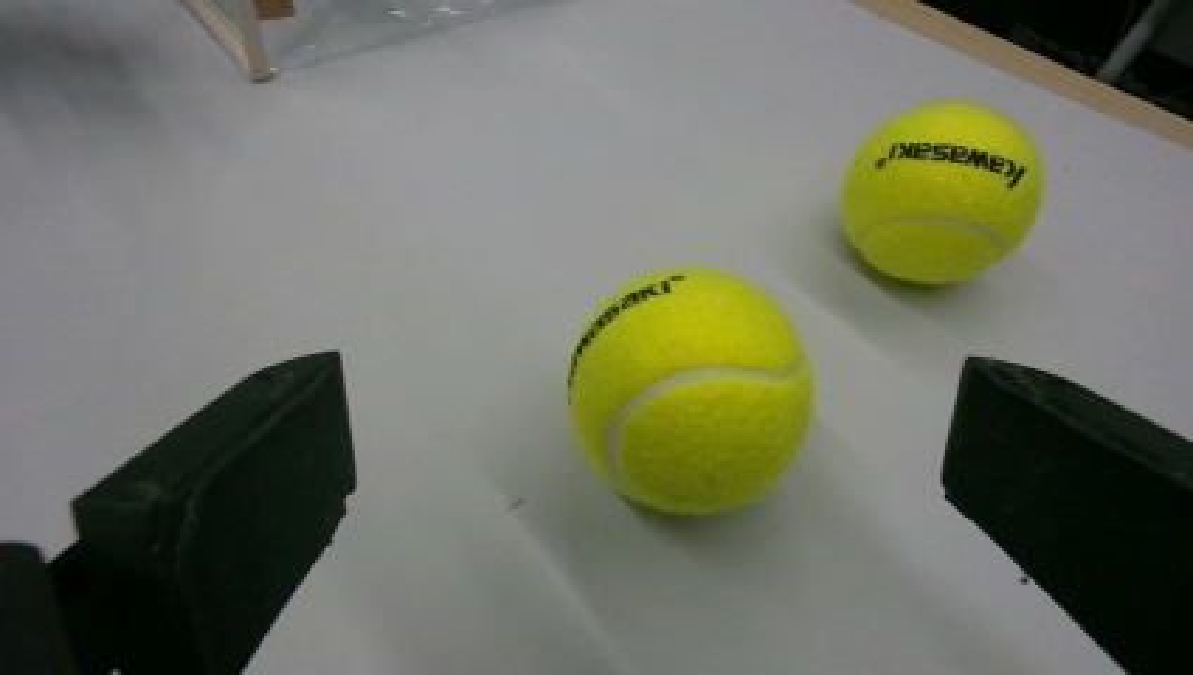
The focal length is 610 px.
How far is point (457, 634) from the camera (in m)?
0.160
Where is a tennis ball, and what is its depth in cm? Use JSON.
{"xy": [690, 383], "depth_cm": 13.9}
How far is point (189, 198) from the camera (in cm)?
25.4
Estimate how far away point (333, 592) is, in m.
0.164
